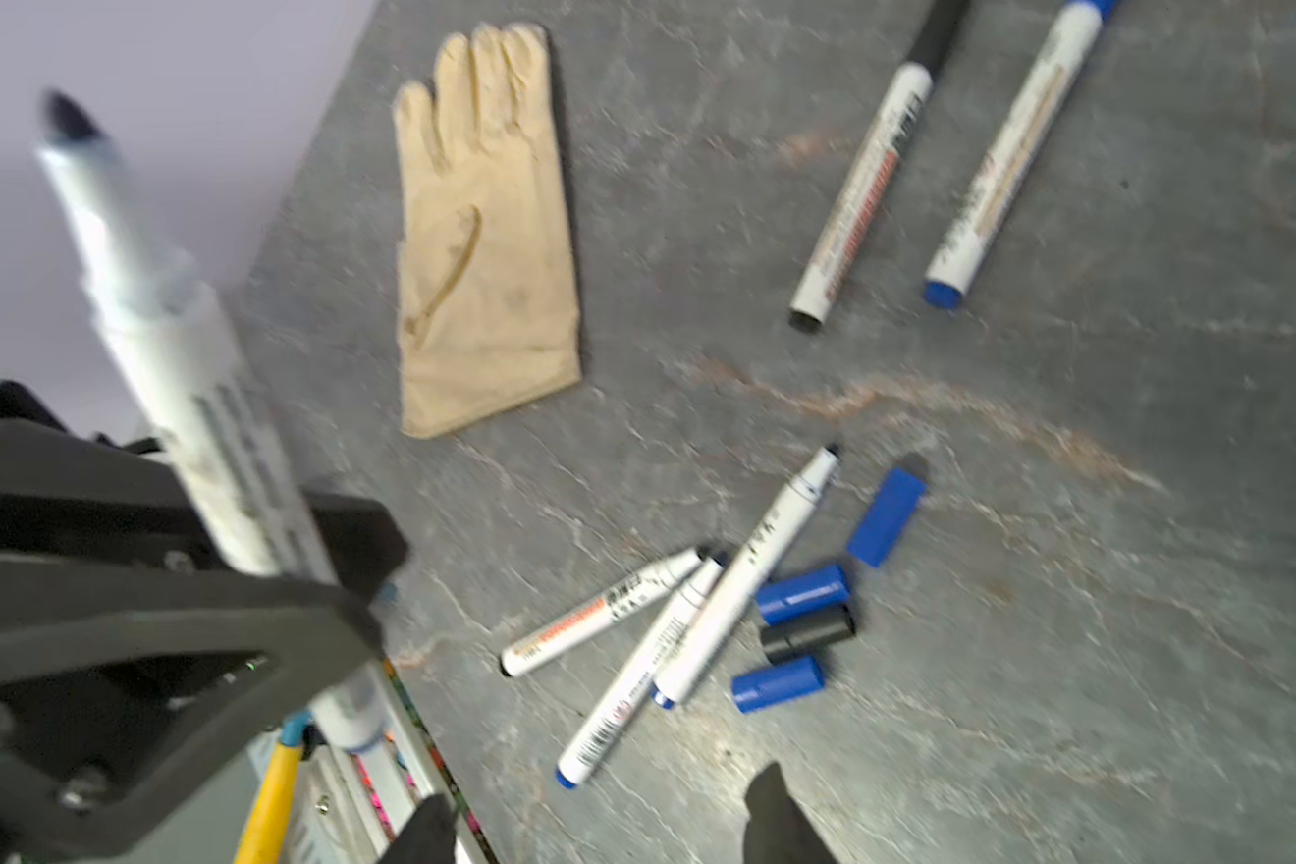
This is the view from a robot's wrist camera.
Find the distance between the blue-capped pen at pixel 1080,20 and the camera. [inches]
9.0 in
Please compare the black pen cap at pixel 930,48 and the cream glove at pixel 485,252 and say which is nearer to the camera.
the black pen cap
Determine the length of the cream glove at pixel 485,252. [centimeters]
23.7 cm
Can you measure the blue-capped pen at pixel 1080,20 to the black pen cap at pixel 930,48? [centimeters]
4.8 cm
